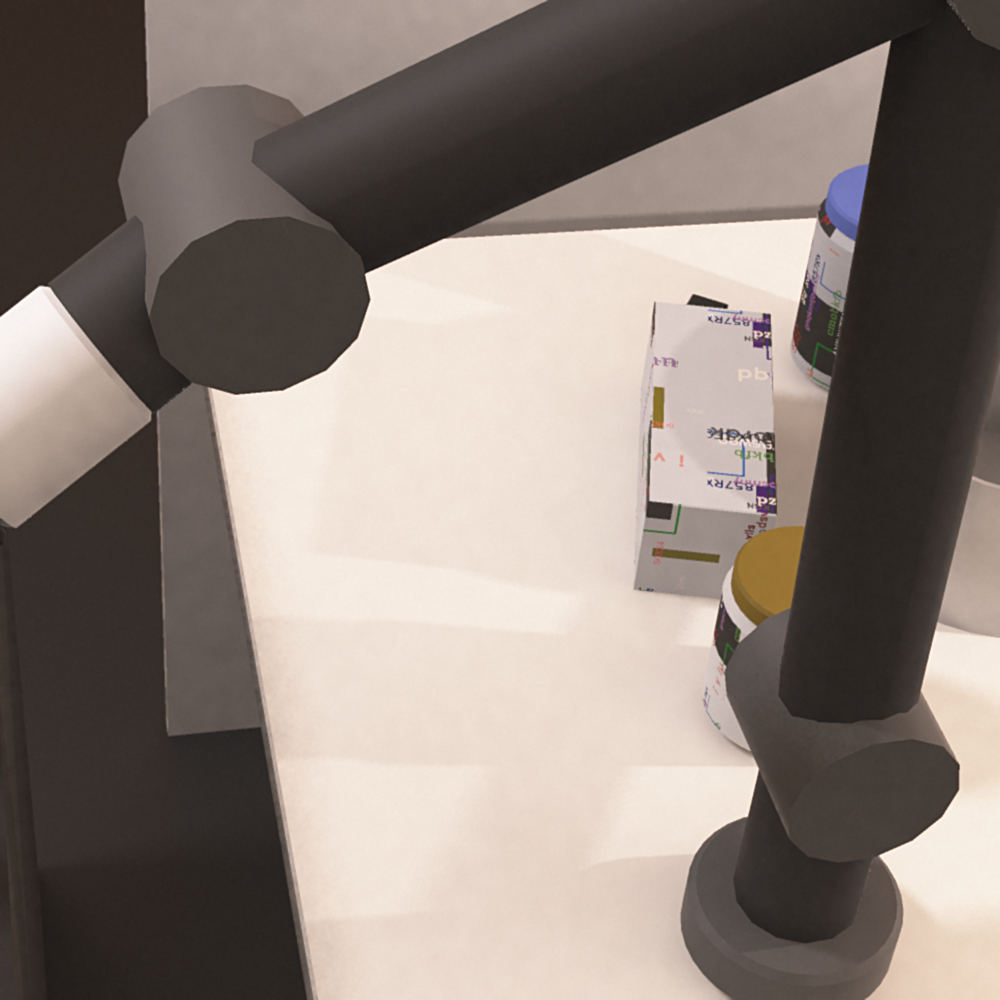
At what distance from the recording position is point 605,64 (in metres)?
0.801

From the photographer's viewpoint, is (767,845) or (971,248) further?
(767,845)

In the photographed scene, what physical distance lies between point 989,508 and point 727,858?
0.272 meters

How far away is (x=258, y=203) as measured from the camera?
0.838m

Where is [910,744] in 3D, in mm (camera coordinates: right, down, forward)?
(185, 110, 1016)

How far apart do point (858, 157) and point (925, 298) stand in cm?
100.4

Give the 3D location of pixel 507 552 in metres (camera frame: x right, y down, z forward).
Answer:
(0.005, 0.032, 1.375)

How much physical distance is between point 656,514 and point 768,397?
0.127m

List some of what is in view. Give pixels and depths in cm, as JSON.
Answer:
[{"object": "box", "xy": [703, 446], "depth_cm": 135.2}]

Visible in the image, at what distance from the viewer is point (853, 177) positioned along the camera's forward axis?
1467mm

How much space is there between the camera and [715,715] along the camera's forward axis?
4.167 ft

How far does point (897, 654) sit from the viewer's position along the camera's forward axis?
992 mm

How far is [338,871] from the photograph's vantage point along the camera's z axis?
1183 mm

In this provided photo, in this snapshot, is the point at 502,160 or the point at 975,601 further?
the point at 975,601

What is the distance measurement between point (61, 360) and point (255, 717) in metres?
1.311

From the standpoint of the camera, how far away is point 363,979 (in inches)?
44.65

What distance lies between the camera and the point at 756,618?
1.209 m

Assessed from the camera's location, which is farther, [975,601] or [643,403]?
[643,403]
